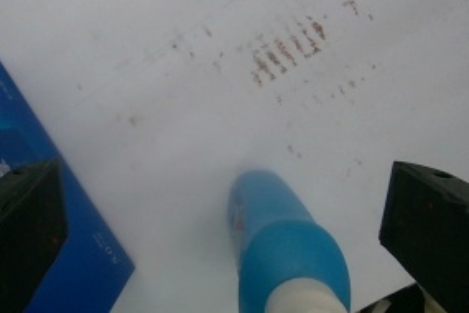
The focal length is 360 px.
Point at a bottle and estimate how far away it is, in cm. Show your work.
Pixel: (292, 262)
Opposite edges: (237, 266), (341, 254)
Size in pixels = √((341 - 237)² + (266 - 254)²) = 105 px
Physical size ≈ 4.7 cm
Distance = focal length × physical size / size in pixels = 360 × 4.7 / 105 = 16.1 cm
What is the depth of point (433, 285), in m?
0.08
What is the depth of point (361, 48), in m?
0.30
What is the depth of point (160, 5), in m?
0.31
